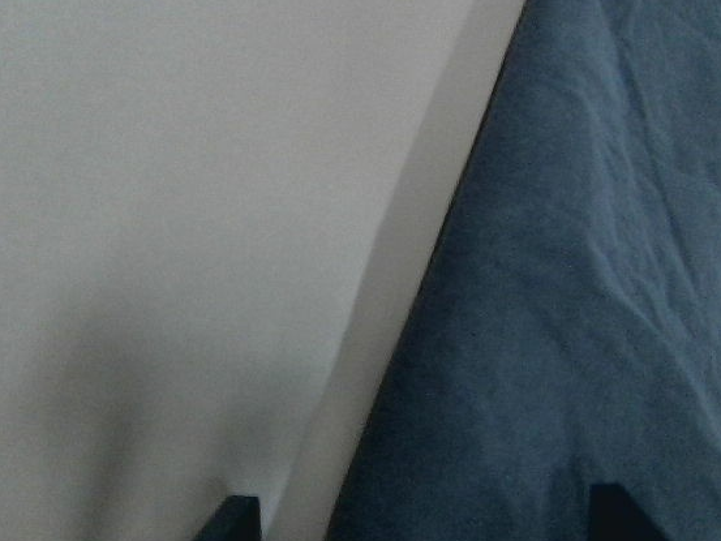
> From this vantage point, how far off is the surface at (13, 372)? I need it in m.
0.107 m
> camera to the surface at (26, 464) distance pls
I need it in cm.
10.6 cm
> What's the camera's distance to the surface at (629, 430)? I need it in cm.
19.6 cm
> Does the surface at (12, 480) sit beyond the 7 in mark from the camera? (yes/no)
No
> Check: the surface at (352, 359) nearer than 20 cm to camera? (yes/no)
Yes
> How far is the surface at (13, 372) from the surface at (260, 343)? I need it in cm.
4.7 cm
